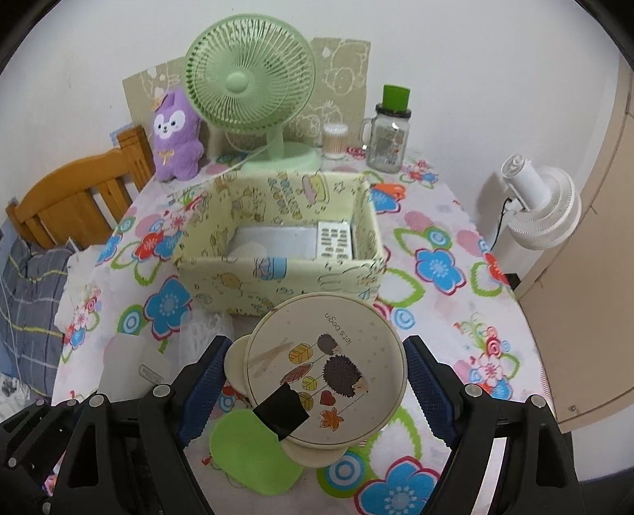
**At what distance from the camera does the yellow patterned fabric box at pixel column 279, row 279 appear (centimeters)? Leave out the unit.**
21.4

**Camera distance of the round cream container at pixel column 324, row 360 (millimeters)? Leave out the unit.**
101

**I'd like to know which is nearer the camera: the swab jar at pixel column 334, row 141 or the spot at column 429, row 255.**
spot at column 429, row 255

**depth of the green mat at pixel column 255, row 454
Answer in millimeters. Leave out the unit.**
171

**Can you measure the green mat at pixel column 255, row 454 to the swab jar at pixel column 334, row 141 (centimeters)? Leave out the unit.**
55.5

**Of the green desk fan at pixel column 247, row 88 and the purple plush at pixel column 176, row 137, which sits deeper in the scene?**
purple plush

